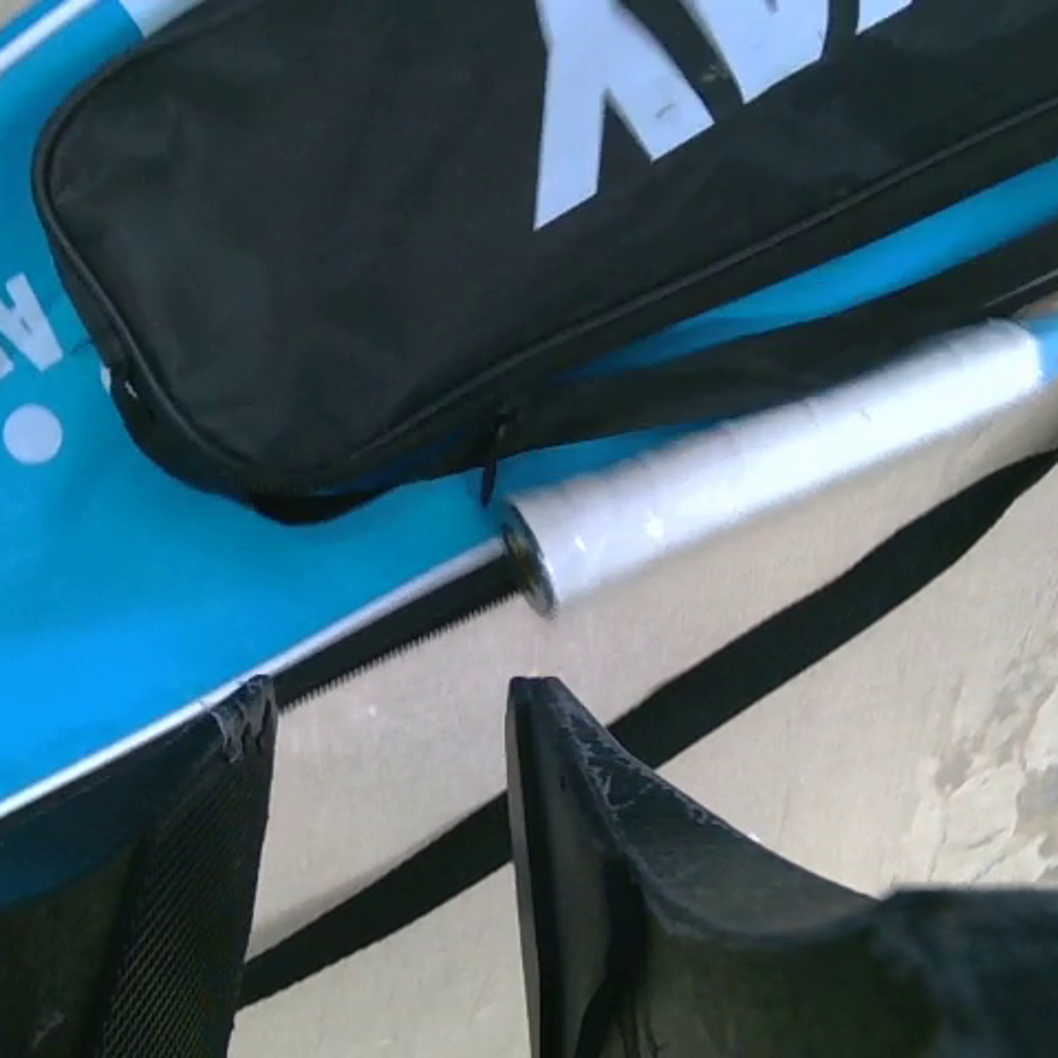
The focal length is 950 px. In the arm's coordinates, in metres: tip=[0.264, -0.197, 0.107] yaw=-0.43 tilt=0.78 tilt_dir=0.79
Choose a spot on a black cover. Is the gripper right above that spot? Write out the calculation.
Black cover: at (347, 274)
Where the gripper would land: (314, 604)
Error right in the picture ≈ 0.002 m
Error up in the picture ≈ 0.072 m
Picture right, in the arm's axes = (cos(yaw), sin(yaw)) = (cos(-0.43), sin(-0.43)) = (0.909, -0.417)
Picture up, in the arm's axes = (-sin(yaw), cos(yaw)) = (0.417, 0.909)
Move = error right × picture right + error up × picture up = 0.002 × (0.909, -0.417) + 0.072 × (0.417, 0.909) = (0.032, 0.065) m
Goal = tip + move = (0.264, -0.197) + (0.032, 0.065) = (0.296, -0.132) m
Length of the move = √(0.032² + 0.065²) = 0.072 m
Lined up (within 0.02 m)? 0.072 ≥ 0.02, so no
